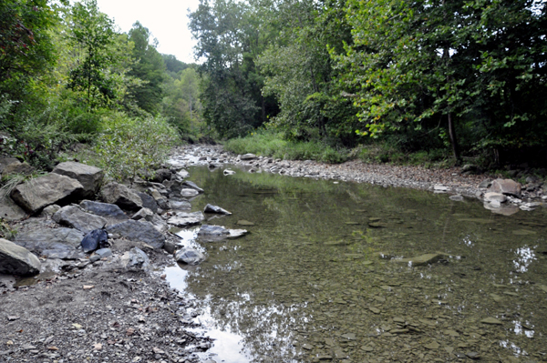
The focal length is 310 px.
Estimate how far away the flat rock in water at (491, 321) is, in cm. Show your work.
Opposite edges: (480, 321), (502, 322)
Real size ≈ 20.4 cm
Size in pixels = √((502 - 480)² + (322 - 321)²) = 22 px
Depth = focal length × real size / size in pixels = 310 × 20.4 / 22 = 287.5 cm
